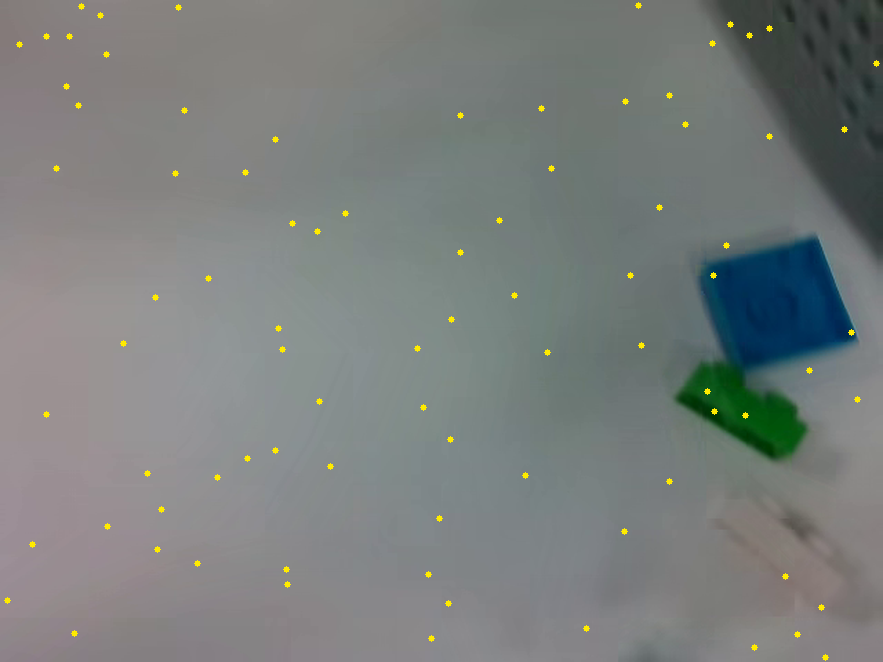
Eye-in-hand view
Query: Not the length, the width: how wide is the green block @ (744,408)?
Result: 1.4 centimetres
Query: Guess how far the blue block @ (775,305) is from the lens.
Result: 23.5 centimetres
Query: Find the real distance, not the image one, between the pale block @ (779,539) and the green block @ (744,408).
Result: 3.6 centimetres
